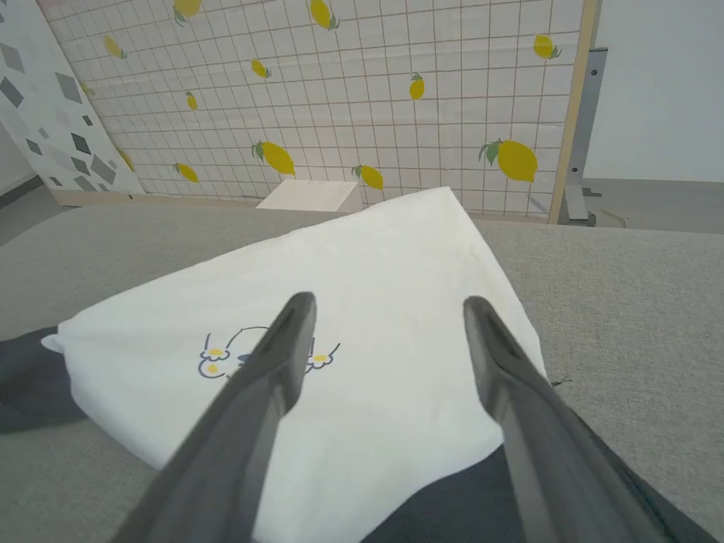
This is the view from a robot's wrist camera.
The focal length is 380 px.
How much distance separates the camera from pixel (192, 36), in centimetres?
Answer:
It's roughly 86.6 centimetres from the lens.
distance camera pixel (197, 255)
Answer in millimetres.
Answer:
It's roughly 382 millimetres from the lens.
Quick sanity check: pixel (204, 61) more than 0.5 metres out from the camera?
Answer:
Yes
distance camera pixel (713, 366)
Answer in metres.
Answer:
Depth: 0.201 metres.
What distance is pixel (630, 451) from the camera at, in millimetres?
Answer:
Approximately 175 millimetres.
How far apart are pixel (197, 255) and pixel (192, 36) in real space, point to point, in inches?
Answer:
The distance is about 29.7 inches.
